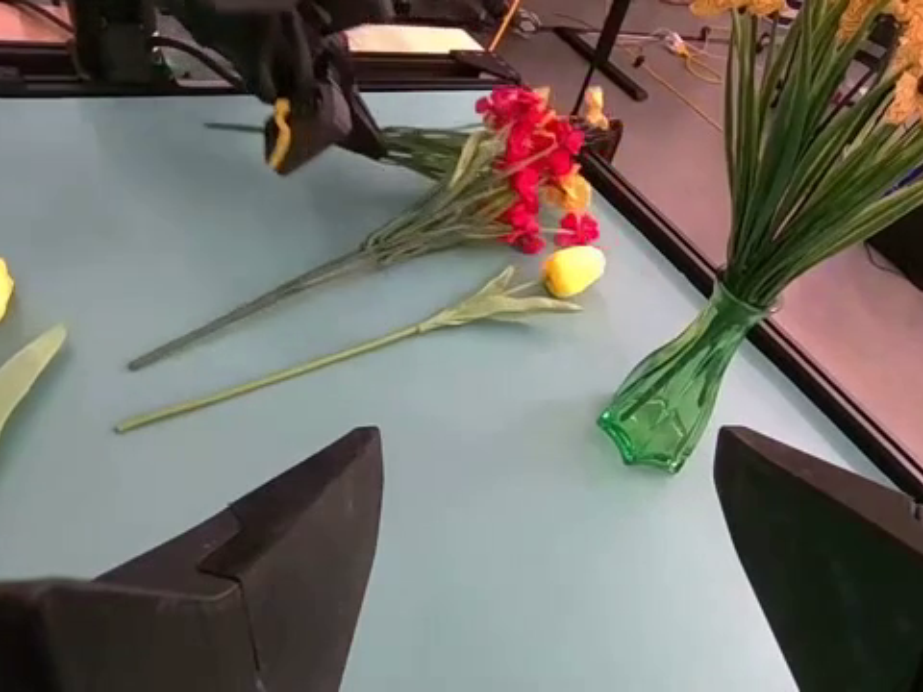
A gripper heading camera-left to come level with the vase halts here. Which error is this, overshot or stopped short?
Overshot.
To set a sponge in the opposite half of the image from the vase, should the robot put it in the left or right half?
Left.
